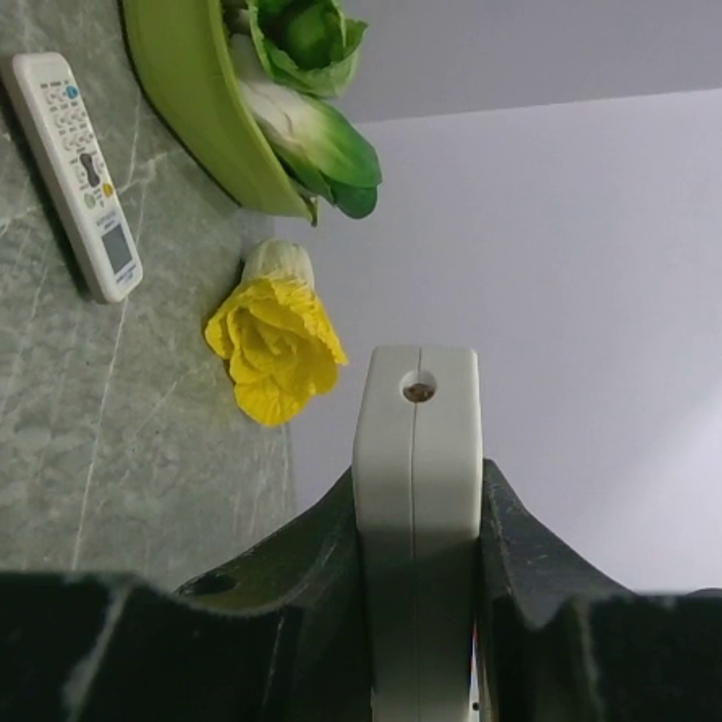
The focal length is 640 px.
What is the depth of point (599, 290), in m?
0.91
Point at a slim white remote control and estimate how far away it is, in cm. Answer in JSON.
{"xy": [41, 81], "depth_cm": 31.8}
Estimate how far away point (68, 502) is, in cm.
33.4
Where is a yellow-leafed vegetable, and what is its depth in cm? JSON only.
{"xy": [274, 332], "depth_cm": 61.1}
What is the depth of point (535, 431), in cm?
87.7
